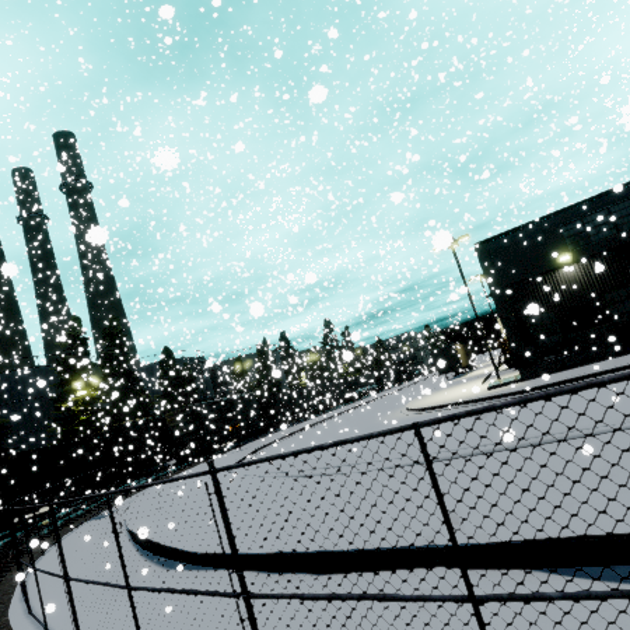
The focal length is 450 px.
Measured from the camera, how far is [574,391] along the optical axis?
231 centimetres

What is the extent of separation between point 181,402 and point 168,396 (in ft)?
5.99

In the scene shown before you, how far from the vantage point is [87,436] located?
3947cm

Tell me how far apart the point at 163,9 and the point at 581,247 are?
2468 centimetres

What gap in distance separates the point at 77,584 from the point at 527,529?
31.6ft

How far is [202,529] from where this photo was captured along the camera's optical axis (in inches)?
418

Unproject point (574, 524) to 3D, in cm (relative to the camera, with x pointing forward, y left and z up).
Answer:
(516, -302, -247)

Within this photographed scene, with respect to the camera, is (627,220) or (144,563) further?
(627,220)

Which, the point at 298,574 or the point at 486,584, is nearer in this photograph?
the point at 486,584

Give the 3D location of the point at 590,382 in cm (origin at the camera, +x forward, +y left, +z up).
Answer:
(228, -138, -36)

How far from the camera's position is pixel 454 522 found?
20.7 ft

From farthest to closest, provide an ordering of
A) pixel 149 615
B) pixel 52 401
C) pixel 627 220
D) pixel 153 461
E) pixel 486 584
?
1. pixel 52 401
2. pixel 153 461
3. pixel 627 220
4. pixel 149 615
5. pixel 486 584

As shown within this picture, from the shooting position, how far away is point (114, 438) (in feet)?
116

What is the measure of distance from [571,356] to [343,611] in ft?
73.1

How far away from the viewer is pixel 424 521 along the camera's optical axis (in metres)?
6.71

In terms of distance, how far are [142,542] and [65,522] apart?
12028mm

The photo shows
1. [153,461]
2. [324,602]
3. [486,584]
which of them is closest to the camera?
[486,584]

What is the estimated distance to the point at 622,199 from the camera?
893 inches

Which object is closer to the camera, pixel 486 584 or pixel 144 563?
pixel 486 584

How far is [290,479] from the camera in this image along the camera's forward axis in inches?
565

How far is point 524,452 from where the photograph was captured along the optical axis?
9145mm

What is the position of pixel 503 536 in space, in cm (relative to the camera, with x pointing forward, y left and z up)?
(537, -229, -274)

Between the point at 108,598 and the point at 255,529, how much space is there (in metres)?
2.99
